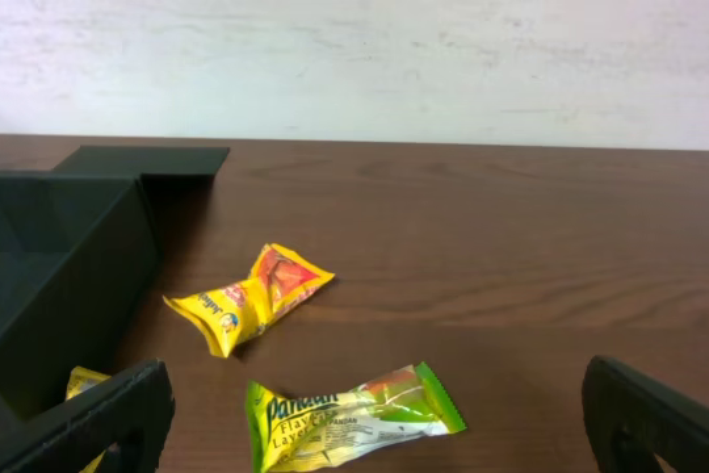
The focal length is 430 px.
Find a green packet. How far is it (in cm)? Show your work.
Position in the image: (319, 431)
Edge pixels: (249, 429), (454, 407)
Apparent span = √((454 − 249)² + (429 − 407)²) = 206 px
True span ≈ 11.6 cm
Depth = focal length × true span / apparent span = 430 × 11.6 / 206 = 24.2 cm
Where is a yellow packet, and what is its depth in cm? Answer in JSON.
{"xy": [233, 310], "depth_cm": 28.9}
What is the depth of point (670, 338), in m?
0.321
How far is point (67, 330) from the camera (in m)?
0.251
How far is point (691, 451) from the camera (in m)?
0.062
